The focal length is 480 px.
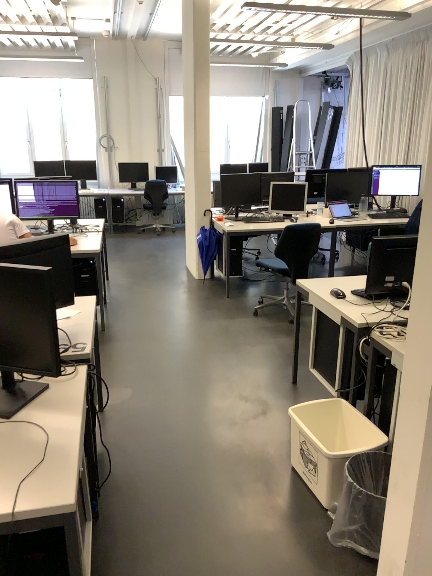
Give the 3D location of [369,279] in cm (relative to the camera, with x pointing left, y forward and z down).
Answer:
(-86, 268, -1)

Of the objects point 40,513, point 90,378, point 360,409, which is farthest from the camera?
point 360,409

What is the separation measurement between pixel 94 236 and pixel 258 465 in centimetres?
267

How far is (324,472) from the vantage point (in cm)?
211

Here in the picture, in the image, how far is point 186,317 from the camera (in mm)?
4477

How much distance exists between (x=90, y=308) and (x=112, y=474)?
0.83m

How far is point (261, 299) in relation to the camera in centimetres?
468

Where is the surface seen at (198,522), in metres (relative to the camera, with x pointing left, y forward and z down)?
(0.07, 2.06, 1.03)

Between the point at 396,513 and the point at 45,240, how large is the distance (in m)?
1.80

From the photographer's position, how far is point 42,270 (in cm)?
146

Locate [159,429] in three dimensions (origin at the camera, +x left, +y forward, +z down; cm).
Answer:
(31, 270, 84)

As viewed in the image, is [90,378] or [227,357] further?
[227,357]

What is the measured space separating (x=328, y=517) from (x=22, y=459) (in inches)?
54.2

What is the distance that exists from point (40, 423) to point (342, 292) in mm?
1903

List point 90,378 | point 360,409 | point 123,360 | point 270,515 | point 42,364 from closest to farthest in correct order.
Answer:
1. point 42,364
2. point 90,378
3. point 270,515
4. point 360,409
5. point 123,360

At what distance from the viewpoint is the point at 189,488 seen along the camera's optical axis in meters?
2.25

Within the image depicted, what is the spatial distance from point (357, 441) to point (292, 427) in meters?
0.32

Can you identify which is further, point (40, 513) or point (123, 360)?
point (123, 360)

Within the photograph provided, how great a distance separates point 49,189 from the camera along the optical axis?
4.47 metres

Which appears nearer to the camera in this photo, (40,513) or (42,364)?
(40,513)

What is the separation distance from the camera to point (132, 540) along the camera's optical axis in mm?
1967

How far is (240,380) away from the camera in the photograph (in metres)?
3.30

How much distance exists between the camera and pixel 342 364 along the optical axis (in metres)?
2.70
